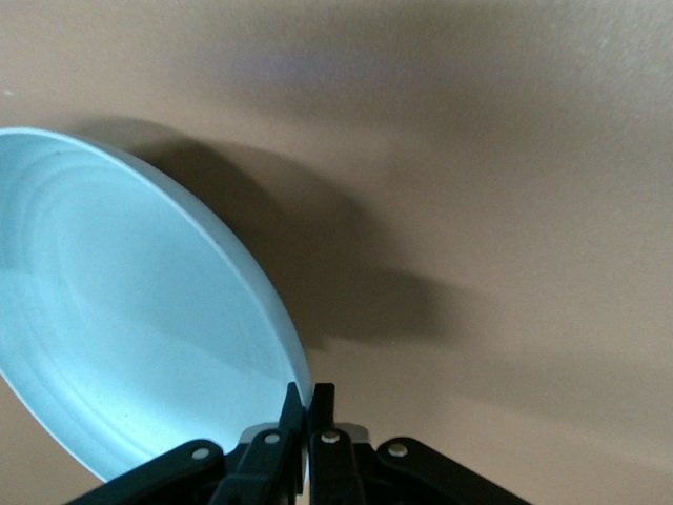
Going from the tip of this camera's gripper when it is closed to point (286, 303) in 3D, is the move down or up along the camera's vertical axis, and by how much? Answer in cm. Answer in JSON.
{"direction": "up", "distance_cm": 3.6}

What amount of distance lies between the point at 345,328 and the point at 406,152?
0.09m

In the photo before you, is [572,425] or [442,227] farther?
[572,425]

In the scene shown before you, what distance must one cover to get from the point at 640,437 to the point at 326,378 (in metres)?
0.14

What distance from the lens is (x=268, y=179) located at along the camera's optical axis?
169 millimetres

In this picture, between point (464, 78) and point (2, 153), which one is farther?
point (2, 153)

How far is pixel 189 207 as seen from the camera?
0.14 m

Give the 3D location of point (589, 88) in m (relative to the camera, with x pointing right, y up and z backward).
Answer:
(0.075, 0.049, -0.120)

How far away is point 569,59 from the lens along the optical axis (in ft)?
0.39

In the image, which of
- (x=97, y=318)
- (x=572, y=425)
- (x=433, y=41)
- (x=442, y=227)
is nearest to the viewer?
(x=433, y=41)

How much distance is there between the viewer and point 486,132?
0.442 ft

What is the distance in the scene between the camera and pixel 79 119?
0.610ft

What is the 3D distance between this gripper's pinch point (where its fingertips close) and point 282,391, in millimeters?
19

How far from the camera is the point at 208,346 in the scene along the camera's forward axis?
0.19 metres

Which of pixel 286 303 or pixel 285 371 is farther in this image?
pixel 286 303

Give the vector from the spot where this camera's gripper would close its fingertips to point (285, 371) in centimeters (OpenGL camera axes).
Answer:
(-1.2, 1.1, -0.6)

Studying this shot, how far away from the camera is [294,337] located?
0.15 metres

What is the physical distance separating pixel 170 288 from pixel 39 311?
8.5 centimetres

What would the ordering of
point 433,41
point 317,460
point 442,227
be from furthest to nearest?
point 442,227, point 433,41, point 317,460

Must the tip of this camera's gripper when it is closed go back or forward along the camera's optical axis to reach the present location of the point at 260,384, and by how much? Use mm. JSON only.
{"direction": "forward", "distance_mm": 19}

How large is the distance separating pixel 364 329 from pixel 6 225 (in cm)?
17.1

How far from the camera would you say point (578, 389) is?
16.8 cm

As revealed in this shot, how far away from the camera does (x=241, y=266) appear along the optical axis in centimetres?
13.5

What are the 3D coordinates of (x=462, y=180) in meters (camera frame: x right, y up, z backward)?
(0.044, 0.026, -0.144)

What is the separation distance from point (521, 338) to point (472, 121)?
9.0 cm

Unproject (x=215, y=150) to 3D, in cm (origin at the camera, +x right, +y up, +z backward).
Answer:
(-5.2, 4.3, -17.1)

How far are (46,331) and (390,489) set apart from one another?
0.664 feet
